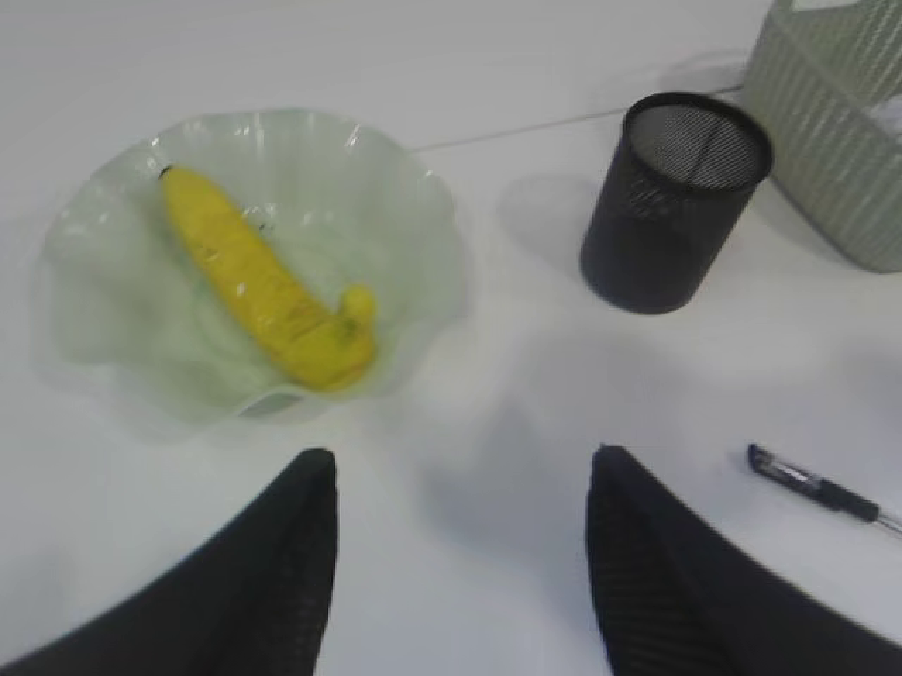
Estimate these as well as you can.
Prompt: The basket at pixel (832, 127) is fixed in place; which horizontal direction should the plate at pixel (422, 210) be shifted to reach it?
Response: right

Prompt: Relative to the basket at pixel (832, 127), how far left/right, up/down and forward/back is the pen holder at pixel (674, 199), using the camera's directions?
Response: 12.2 centimeters left / 5.7 centimeters down / 7.3 centimeters back

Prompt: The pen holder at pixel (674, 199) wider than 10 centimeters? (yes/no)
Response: no

